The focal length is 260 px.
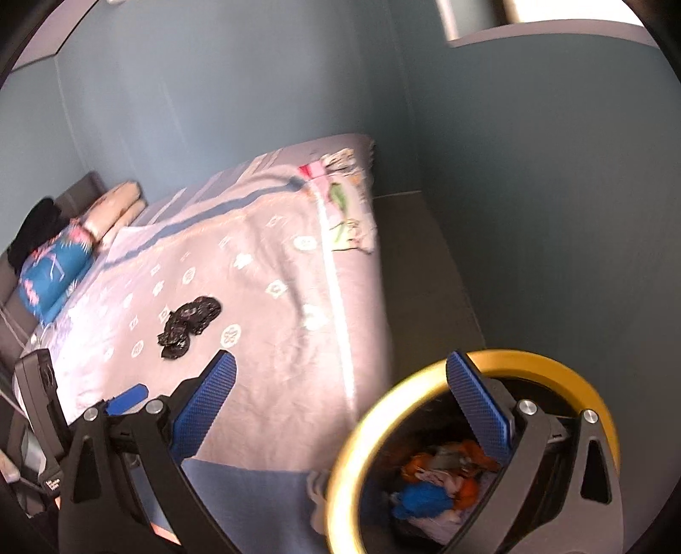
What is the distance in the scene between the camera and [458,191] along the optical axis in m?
0.85

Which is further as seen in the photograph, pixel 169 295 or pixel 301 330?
pixel 169 295

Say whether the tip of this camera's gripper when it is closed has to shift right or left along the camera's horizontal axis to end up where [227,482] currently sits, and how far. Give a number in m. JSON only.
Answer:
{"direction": "left", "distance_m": 0.140}

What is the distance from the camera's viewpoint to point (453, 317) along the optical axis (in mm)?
880

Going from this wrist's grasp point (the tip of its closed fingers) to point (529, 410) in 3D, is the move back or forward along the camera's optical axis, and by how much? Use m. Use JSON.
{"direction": "back", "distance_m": 0.064}

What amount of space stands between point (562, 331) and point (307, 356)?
424 mm

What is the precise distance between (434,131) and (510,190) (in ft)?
2.17

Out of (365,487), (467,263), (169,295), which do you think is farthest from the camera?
(467,263)

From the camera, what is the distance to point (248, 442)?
0.26 m

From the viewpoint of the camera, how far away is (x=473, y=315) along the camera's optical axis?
855 mm

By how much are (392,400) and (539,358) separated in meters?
0.15

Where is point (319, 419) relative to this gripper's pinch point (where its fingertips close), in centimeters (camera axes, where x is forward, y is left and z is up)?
(14.4, 2.8, -13.0)

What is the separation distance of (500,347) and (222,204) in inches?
38.17

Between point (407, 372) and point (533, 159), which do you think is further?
point (407, 372)

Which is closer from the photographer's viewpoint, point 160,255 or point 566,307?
point 566,307

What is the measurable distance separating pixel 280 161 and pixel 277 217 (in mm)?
774

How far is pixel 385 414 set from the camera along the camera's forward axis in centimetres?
20.1

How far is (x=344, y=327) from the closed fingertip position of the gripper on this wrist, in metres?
0.25

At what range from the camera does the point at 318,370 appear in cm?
31.8

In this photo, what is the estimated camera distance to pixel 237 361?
367 millimetres

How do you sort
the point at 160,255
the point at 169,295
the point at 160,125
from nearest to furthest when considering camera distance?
the point at 169,295 < the point at 160,255 < the point at 160,125

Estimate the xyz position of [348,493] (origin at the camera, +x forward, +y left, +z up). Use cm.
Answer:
(15.6, -0.5, -17.4)

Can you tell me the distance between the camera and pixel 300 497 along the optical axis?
0.20 m

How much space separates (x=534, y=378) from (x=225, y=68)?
1830 millimetres

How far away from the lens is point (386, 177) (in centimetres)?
157.1

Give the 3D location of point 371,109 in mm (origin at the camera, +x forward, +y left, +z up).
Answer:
(1280, -170, 957)

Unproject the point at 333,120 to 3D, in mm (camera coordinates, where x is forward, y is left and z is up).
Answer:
(1338, 49, 911)
